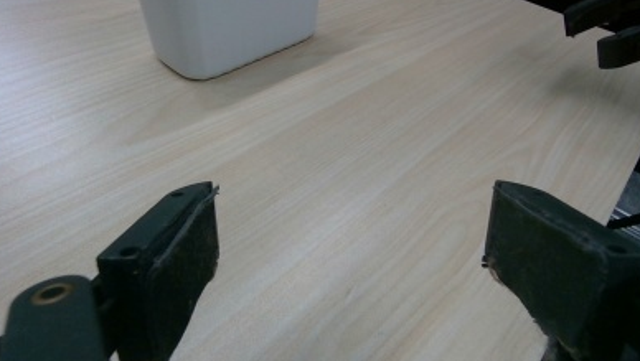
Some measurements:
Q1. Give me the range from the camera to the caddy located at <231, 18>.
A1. The camera sees the caddy located at <231, 18> at a depth of 25.6cm.

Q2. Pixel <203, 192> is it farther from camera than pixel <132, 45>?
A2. No.

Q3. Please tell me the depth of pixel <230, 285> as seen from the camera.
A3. Looking through the camera, pixel <230, 285> is about 17.0cm away.

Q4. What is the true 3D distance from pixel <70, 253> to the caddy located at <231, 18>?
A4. The direct distance between pixel <70, 253> and the caddy located at <231, 18> works out to 18.1cm.

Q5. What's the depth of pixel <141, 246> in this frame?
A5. Judging by eye, pixel <141, 246> is 6.7cm from the camera.

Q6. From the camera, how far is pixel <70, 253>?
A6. The estimated depth of pixel <70, 253> from the camera is 17.2cm.

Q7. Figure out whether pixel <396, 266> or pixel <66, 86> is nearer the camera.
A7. Of pixel <66, 86> and pixel <396, 266>, the one in front from the camera's view is pixel <396, 266>.

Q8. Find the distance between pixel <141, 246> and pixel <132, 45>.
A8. The distance from pixel <141, 246> to pixel <132, 45> is 30.0cm.

